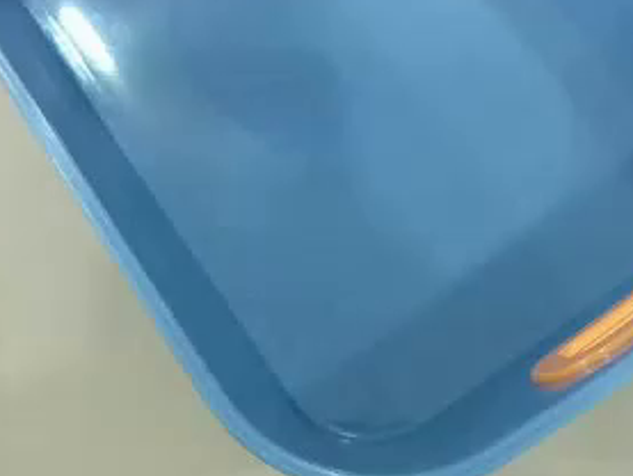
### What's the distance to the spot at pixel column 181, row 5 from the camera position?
about 27.1 centimeters

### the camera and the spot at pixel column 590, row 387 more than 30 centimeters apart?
no

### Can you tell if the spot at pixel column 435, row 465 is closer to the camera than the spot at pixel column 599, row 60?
yes

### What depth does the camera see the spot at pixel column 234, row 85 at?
about 26.3 centimeters

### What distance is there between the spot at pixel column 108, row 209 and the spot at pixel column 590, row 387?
about 9.9 centimeters

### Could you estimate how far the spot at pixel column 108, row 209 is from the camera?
about 16.3 centimeters

